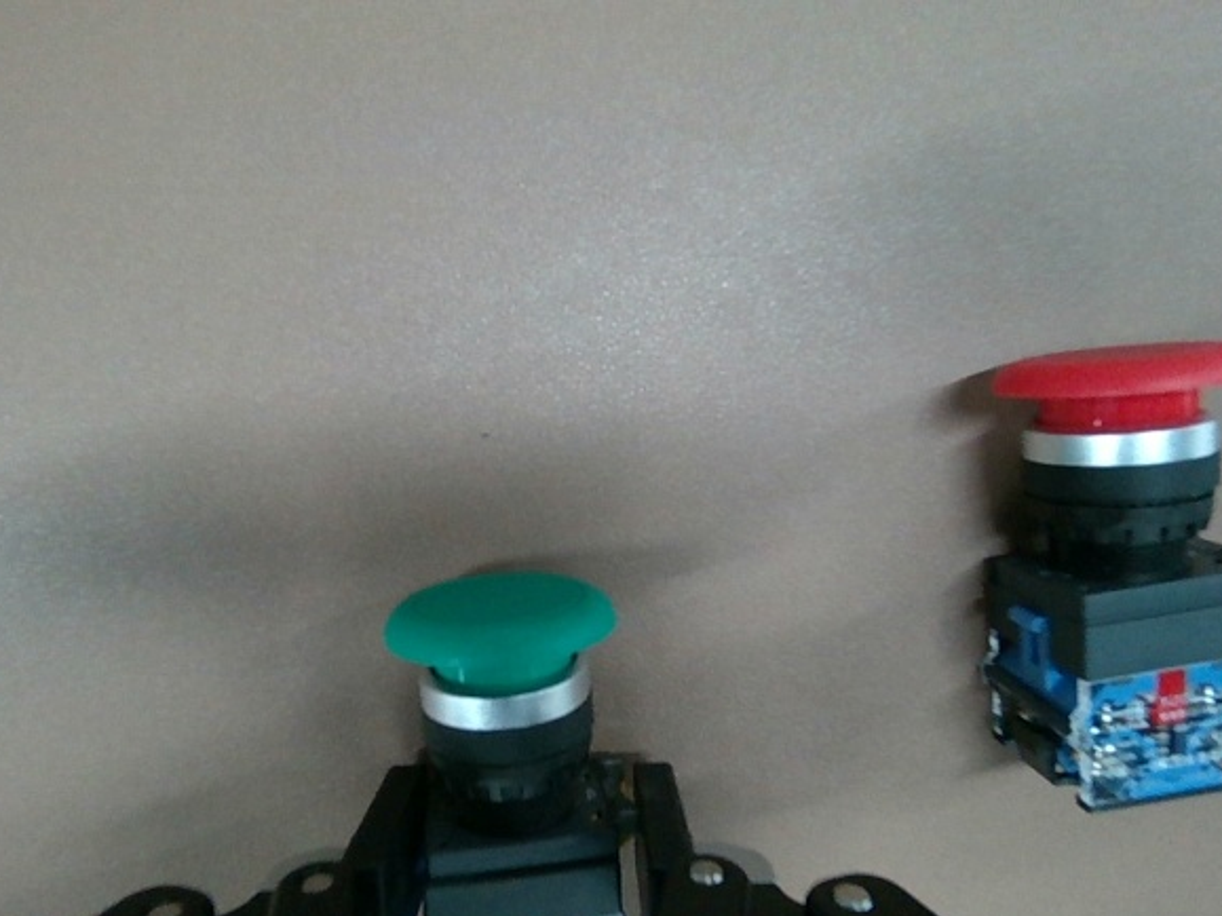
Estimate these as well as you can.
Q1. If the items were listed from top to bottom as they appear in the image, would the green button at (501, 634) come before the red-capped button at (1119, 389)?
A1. no

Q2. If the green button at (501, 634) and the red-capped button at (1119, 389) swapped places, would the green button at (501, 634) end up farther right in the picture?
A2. yes

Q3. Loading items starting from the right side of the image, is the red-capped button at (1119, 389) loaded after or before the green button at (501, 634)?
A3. before

